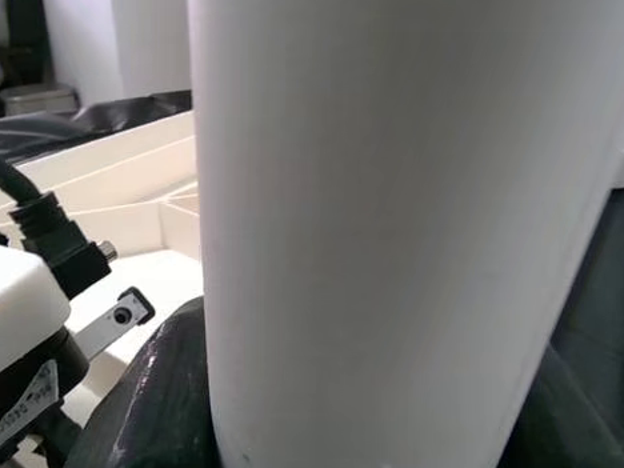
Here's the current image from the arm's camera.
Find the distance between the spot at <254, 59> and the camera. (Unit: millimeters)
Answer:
54 millimeters.
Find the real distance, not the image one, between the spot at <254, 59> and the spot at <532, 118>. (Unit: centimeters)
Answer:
2.8 centimeters.
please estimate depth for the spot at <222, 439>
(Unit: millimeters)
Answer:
60 millimeters.
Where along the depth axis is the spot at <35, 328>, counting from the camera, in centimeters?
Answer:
11.1 centimeters.
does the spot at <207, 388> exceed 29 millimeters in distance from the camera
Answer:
Yep.
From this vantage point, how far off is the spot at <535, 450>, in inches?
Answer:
2.2 inches.
